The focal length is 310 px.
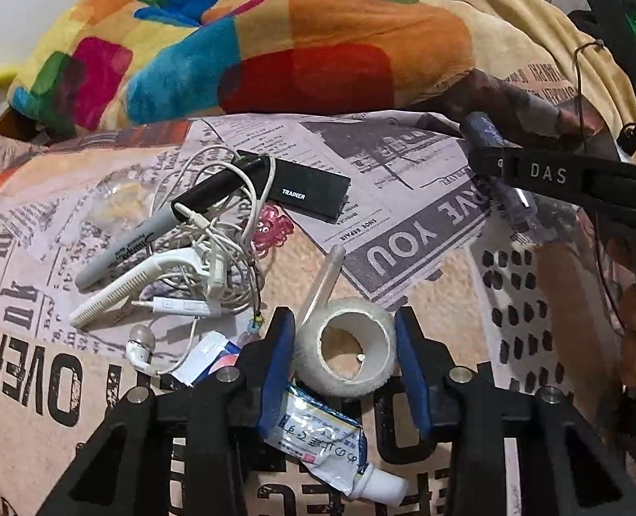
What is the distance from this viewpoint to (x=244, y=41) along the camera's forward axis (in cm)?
24.9

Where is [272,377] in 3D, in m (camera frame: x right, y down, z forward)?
(-0.014, 0.035, 0.087)

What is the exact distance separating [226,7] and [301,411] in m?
0.526

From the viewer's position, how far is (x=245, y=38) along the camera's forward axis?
0.247m

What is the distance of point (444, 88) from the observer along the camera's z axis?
244 mm

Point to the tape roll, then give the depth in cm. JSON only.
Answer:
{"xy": [350, 352], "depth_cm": 13.7}

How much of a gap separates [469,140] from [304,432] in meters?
0.225

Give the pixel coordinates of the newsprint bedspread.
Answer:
[92, 398]

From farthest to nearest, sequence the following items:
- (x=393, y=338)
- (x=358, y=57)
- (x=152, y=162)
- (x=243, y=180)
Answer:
(x=358, y=57)
(x=152, y=162)
(x=243, y=180)
(x=393, y=338)

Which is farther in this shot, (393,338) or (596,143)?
(596,143)

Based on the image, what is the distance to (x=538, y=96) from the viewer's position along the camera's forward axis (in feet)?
0.764

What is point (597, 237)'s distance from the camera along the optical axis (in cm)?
20.3

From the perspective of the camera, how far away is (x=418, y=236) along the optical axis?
168mm

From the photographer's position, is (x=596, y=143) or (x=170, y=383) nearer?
(x=170, y=383)

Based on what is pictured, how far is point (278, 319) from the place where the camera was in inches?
4.46

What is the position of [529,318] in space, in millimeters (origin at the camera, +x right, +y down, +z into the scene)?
(116, 36, 142)

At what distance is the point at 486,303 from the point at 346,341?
3.07 inches

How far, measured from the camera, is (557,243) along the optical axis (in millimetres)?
166

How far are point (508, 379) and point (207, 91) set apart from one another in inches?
13.88
